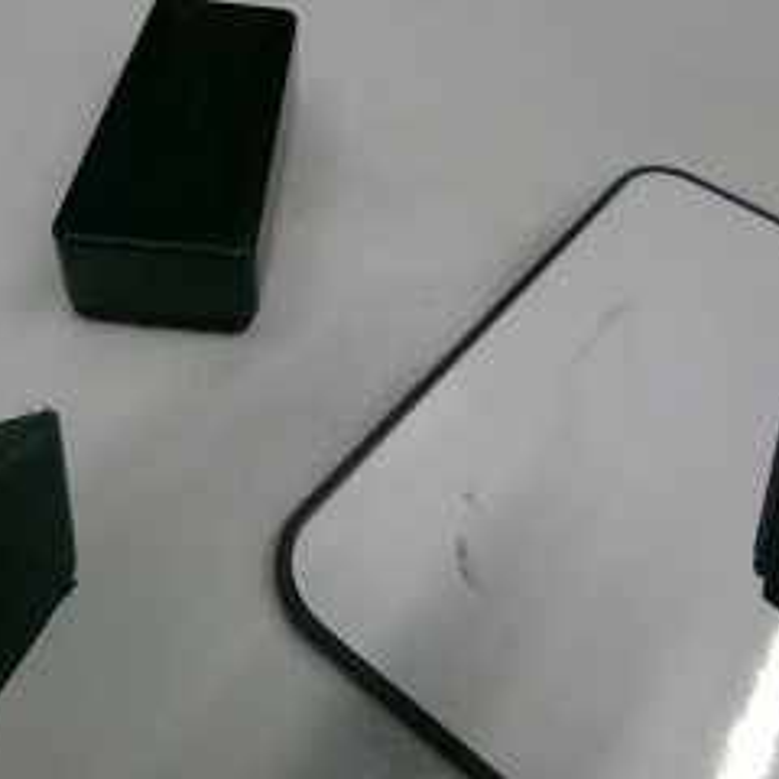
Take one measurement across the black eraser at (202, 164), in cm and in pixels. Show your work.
Real size: about 4.8 cm
Edges: (90, 149), (273, 175)
Size in the image = sqrt((273 - 90)^2 + (175 - 149)^2) = 185 px
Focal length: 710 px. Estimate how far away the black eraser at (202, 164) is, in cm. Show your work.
Depth = focal length * real size / size in the image = 710 * 4.8 / 185 = 18.4 cm
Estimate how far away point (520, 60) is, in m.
0.291
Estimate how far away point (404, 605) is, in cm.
14.7
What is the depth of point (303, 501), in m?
0.163
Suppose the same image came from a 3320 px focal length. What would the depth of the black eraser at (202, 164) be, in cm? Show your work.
Depth = focal length * real size / size in the image = 3320 * 4.8 / 185 = 86.1 cm
